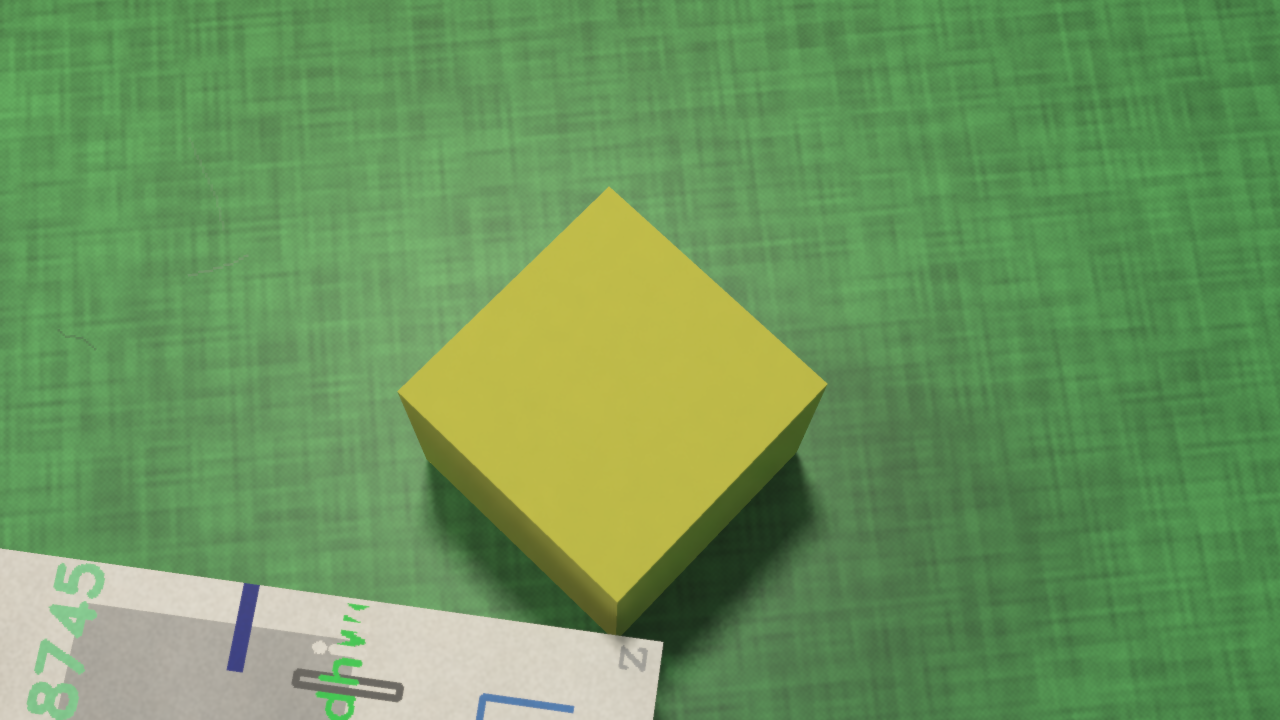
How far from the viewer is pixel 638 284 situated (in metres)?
0.258

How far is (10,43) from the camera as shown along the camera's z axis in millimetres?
313

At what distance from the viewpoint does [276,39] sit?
0.314 meters

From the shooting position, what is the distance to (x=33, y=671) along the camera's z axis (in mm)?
256

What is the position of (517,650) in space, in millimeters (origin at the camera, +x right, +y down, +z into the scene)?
(-17, 41, 258)

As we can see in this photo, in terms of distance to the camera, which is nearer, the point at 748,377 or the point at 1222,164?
the point at 748,377

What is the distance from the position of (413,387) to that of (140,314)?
0.070m

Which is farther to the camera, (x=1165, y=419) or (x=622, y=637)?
(x=1165, y=419)

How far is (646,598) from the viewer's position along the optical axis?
27.5 centimetres

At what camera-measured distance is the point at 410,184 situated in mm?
307

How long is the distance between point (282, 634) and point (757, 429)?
0.242 feet

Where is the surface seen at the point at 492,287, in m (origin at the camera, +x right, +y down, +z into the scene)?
(-0.025, -0.012, 0.302)

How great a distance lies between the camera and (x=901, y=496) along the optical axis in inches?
11.56

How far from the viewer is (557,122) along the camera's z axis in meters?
0.310

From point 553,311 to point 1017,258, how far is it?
9.1 cm

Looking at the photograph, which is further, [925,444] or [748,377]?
[925,444]

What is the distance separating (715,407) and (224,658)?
0.257 ft
